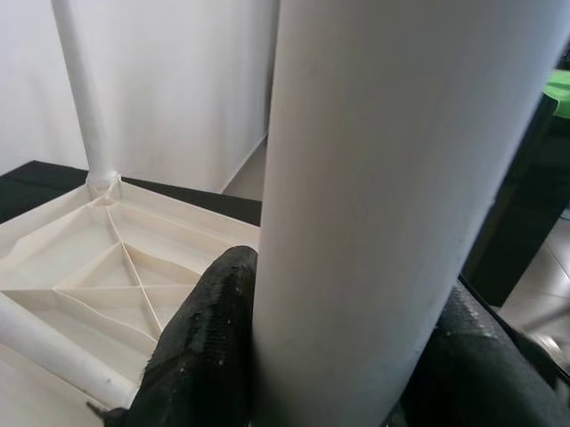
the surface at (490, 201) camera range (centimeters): 6.3
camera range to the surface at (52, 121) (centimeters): 70.3
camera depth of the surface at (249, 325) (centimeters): 6.9
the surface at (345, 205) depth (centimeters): 6.0
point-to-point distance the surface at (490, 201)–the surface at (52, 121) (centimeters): 82.7
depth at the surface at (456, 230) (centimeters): 6.1
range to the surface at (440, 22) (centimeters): 4.7
